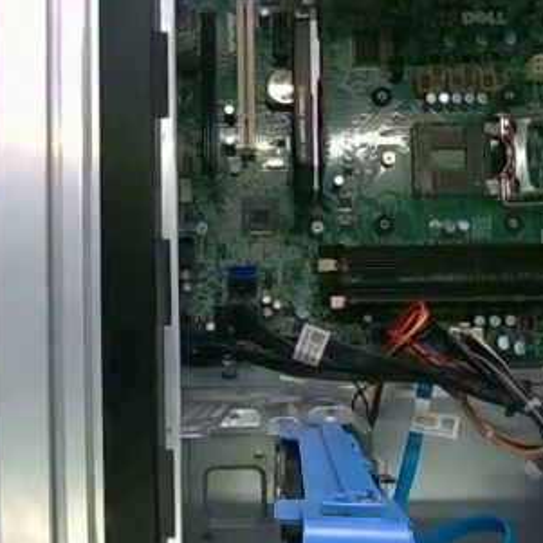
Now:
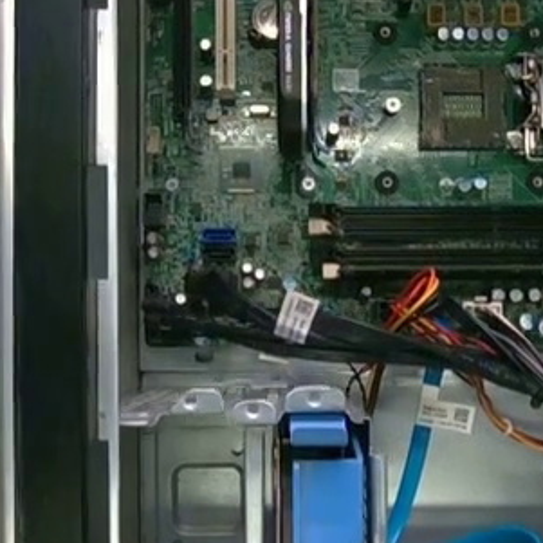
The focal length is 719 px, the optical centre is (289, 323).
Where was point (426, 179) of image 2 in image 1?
[418, 221]
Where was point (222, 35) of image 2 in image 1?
[244, 101]
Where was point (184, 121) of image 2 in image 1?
[211, 174]
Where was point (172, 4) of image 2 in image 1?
[199, 74]
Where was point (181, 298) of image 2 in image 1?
[211, 326]
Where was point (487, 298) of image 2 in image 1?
[470, 324]
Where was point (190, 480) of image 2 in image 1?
[218, 480]
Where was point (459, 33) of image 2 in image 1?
[444, 97]
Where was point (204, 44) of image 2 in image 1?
[228, 109]
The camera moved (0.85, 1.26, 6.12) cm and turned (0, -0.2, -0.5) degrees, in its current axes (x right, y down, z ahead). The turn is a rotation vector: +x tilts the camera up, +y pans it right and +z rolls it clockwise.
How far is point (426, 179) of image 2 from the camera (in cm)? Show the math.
Same point in image 1: (418, 221)
Lens distortion: small
Corrected for the turn = (418, 221) rotated by (0, 0.2, 0.5) degrees = (421, 222)
Shift in y = 222 - 179 = 43 px
Pixels from centre = 222 - 323 = -101 px
Depth = (focal length * move down - pixels from centre * move ahead) / shift = (719 * 1.26 - (-101) * 6.12) / 43 = (905.94 - (-618.12)) / 43 = 1524.06 / 43 = 35.4 cm
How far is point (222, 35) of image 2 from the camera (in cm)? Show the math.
Same point in image 1: (244, 101)
Lens distortion: small
Corrected for the turn = (244, 101) rotated by (0, 0.2, 0.5) degrees = (248, 101)
Shift in y = 101 - 35 = 66 px
Pixels from centre = 101 - 323 = -222 px
Depth = (focal length * move down - pixels from centre * move ahead) / shift = (719 * 1.26 - (-222) * 6.12) / 66 = (905.94 - (-1358.64)) / 66 = 2264.58 / 66 = 34.3 cm
